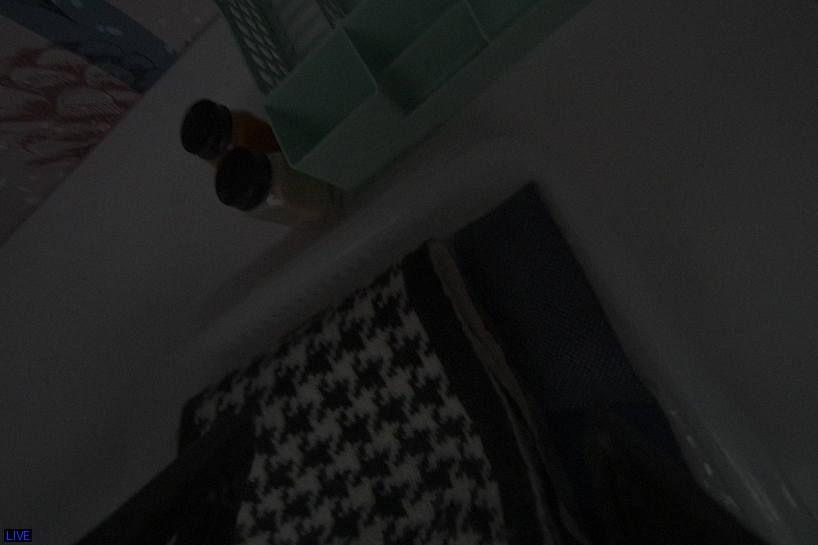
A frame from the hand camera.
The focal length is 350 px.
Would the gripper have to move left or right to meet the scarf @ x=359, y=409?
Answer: Left.
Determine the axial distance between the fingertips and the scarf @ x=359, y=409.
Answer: 67 millimetres.
